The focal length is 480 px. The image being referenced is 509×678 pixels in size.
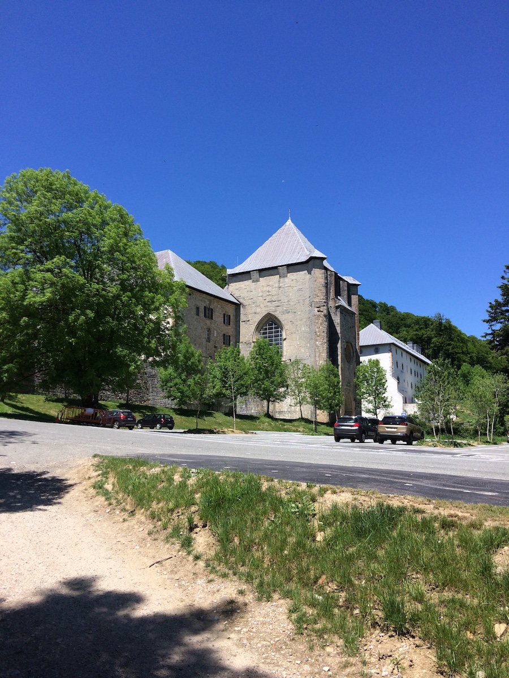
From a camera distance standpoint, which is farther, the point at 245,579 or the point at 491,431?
the point at 491,431

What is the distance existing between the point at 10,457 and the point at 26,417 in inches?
681

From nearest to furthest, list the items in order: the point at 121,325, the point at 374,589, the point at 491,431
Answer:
the point at 374,589 → the point at 121,325 → the point at 491,431

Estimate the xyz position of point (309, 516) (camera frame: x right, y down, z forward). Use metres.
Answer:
(0.67, 2.18, 5.85)

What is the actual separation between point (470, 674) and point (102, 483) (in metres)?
7.01

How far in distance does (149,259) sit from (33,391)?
1519cm

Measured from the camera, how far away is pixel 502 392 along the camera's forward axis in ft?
142

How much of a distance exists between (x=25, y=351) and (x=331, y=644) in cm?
2631

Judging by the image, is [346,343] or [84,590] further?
[346,343]

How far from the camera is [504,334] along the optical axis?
49.4m

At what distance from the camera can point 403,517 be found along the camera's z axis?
5387 millimetres

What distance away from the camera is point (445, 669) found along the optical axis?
3.50 meters

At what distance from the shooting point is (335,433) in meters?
28.4

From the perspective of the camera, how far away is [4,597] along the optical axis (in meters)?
4.72

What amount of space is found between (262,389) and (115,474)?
123 ft

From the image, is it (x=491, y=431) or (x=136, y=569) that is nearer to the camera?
(x=136, y=569)

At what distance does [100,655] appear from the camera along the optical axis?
151 inches

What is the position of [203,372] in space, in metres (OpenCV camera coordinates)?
(-5.37, 3.47, 50.06)

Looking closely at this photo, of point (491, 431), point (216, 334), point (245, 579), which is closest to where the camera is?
point (245, 579)

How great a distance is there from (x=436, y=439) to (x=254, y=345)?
20260 millimetres

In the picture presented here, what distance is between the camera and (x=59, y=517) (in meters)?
7.36

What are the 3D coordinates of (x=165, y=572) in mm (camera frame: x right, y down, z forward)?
(-1040, 2748, 5609)

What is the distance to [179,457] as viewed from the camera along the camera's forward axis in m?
12.0
